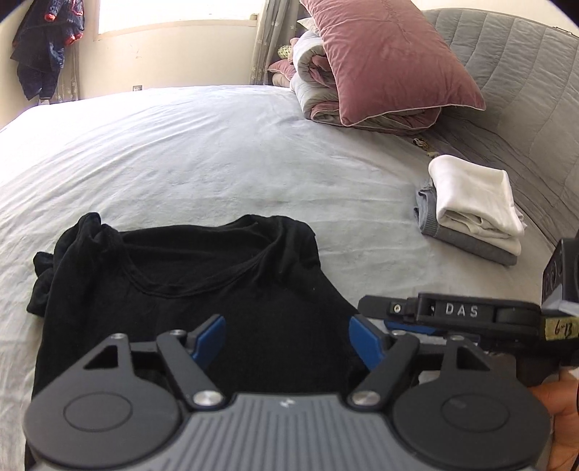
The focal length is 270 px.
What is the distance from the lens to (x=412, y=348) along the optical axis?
0.266 feet

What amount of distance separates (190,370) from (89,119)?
982 mm

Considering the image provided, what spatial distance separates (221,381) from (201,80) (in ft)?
7.703

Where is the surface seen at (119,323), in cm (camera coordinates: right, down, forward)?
(-15.0, 6.1, 20.3)

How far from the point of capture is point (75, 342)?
16.9 centimetres

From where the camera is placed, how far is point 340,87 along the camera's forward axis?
60.3cm

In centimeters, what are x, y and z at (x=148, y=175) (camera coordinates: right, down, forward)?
(-23.0, -13.1, 39.4)

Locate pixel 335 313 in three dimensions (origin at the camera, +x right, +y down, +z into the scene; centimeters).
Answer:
(4.4, 5.2, 23.7)

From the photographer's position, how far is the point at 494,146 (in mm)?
580

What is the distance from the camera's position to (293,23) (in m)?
1.535

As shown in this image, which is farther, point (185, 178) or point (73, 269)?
point (185, 178)

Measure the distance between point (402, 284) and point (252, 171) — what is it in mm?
299

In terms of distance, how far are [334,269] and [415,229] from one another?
0.576 feet

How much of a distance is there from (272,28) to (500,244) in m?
2.144

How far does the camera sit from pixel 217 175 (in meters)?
0.418

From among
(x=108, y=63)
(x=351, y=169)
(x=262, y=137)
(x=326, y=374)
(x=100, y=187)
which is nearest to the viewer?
(x=326, y=374)

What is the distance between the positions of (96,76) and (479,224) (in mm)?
2696

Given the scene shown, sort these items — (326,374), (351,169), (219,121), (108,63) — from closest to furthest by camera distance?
(326,374)
(351,169)
(219,121)
(108,63)

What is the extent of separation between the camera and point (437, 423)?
0.149ft

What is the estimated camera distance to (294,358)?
205 millimetres

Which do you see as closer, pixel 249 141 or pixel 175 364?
pixel 175 364

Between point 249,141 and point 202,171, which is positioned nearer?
point 202,171

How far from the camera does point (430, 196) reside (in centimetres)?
38.6
